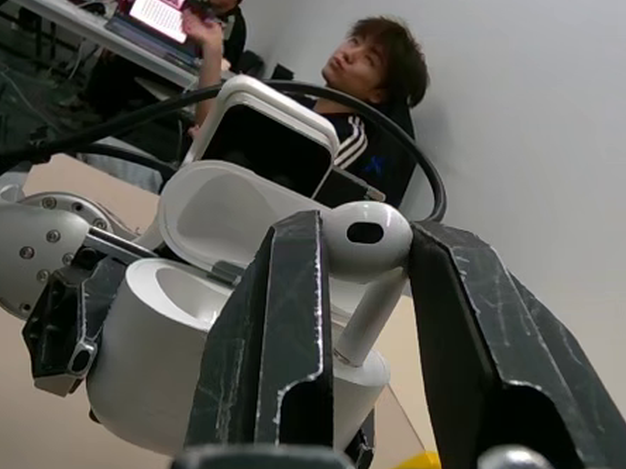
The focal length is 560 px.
### Is point (27,206) nearer than 10 cm to the camera or not? Reply YES or NO.
NO

### Guess how far point (387,209) is from the lens. [centimetres]
10.0 cm

### the depth at point (278,327), in centimetres?
6.6 cm

### If you stretched a string from point (387,209) straight to point (495,348), how long would it be, in centimetres?
4.1 cm

### Estimate the camera's range to point (3,189). [centimetres]
24.8 cm

### Camera distance of point (253,330), in centimetres?
6.7 cm

### How far does point (495,348) lie from the point of view of this shot, in centimetres?
6.3 cm

